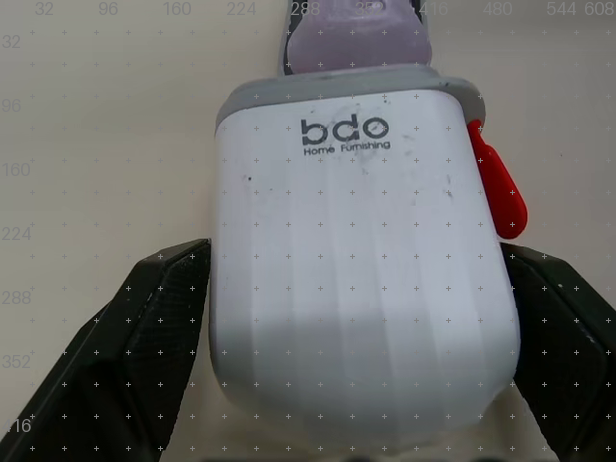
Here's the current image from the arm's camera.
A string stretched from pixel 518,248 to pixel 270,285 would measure 0.06 m.
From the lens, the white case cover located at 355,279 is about 0.07 m away.
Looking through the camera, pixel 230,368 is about 0.07 m away.
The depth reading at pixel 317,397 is 0.07 m.
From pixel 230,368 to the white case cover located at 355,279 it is 0.03 m.
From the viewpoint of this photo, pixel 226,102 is 0.09 m away.
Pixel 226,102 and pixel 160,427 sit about 0.07 m from each other.
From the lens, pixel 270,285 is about 0.07 m away.
